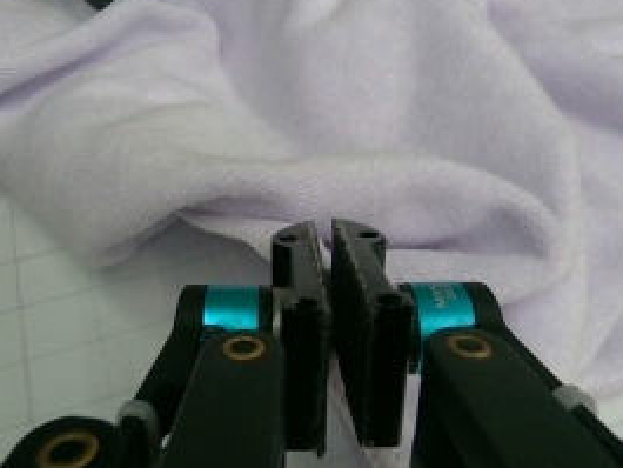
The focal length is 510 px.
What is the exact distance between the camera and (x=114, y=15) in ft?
0.660

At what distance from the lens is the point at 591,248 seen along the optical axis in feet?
0.659

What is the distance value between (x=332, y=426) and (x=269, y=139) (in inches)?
4.21

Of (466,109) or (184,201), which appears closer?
(184,201)

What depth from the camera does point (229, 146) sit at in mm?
179

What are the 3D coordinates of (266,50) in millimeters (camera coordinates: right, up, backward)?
(-19, 77, -216)

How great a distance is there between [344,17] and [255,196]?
0.104m

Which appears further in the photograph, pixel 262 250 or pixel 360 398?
pixel 262 250

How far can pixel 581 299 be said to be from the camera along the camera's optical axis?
0.166 m

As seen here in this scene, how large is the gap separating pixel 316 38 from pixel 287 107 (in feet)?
0.098

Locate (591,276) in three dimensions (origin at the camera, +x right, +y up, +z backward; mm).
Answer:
(101, -16, -194)

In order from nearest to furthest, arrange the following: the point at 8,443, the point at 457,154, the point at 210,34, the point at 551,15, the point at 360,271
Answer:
the point at 360,271 → the point at 8,443 → the point at 457,154 → the point at 210,34 → the point at 551,15

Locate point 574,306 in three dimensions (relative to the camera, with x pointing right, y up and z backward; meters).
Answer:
(0.080, -0.022, -0.161)

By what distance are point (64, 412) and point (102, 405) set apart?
0.011 metres

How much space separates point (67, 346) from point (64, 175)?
5.6 cm

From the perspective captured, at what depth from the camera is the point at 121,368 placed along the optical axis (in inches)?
6.13

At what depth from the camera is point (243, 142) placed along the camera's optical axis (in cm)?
18.6

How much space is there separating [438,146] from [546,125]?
3.5cm

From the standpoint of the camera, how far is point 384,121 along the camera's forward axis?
0.648 ft

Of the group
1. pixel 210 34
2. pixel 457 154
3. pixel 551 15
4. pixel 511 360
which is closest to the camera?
pixel 511 360

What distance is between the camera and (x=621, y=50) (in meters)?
0.272

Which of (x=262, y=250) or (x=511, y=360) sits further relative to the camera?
(x=262, y=250)

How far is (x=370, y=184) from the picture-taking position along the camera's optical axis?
0.154 m
